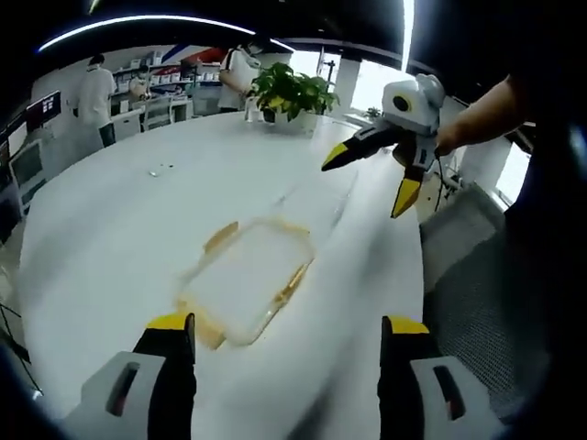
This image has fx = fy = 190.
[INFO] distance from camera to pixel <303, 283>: 23 centimeters
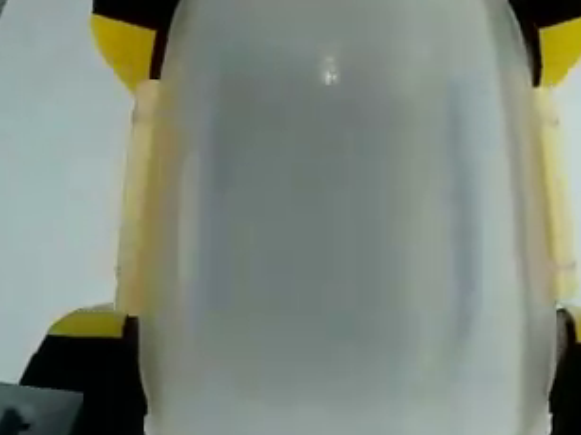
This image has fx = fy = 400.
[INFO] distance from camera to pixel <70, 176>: 18 centimeters
